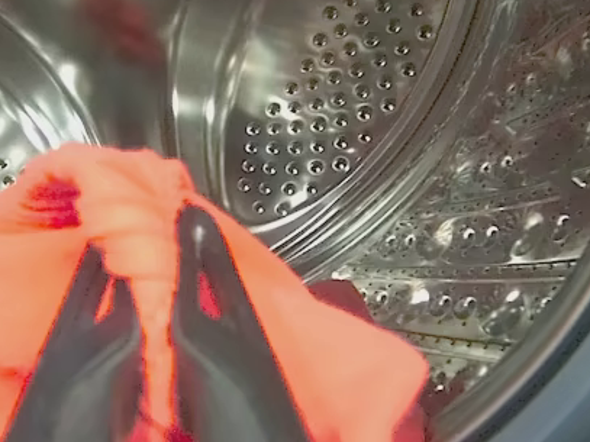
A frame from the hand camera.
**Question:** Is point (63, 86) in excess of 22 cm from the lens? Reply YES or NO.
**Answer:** YES

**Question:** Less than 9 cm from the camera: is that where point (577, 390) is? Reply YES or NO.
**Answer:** NO

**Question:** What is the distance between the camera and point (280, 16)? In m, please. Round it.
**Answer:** Depth: 0.41 m.

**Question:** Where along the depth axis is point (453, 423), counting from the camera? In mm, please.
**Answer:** 225 mm.

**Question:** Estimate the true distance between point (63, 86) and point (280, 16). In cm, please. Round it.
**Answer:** That's roughly 14 cm.

